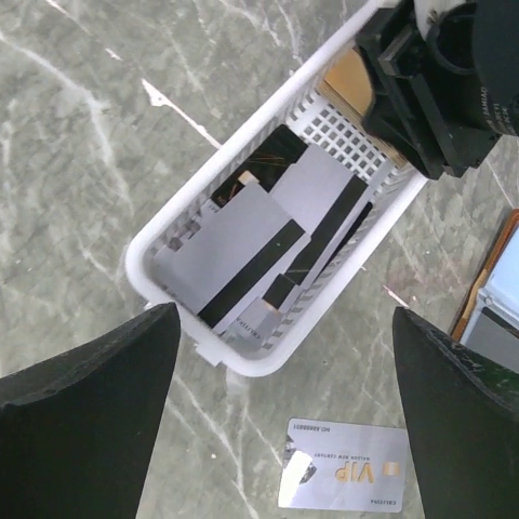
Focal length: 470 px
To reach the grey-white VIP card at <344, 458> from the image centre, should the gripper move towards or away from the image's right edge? Towards.
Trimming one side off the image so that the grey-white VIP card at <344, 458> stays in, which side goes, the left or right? Left.
